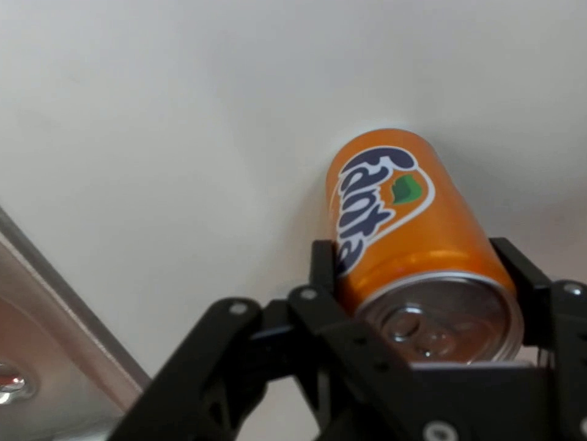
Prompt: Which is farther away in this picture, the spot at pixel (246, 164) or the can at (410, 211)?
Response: the spot at pixel (246, 164)

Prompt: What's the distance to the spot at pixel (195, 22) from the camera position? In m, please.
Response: ~0.180 m

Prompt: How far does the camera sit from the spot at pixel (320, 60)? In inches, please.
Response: ~7.4 in

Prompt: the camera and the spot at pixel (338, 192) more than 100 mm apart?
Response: yes

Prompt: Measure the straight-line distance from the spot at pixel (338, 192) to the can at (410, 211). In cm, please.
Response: ~4.3 cm

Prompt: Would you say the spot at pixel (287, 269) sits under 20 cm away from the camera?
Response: no

